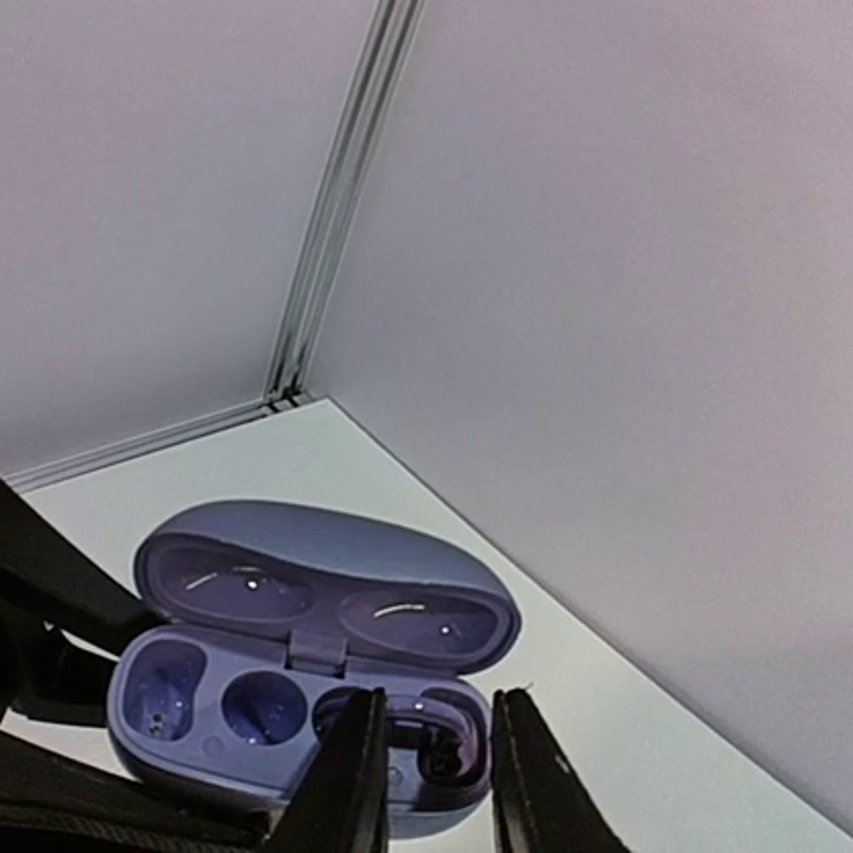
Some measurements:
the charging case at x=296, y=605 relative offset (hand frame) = Left by 0.023 m, up by 0.006 m, forward by 0.018 m.
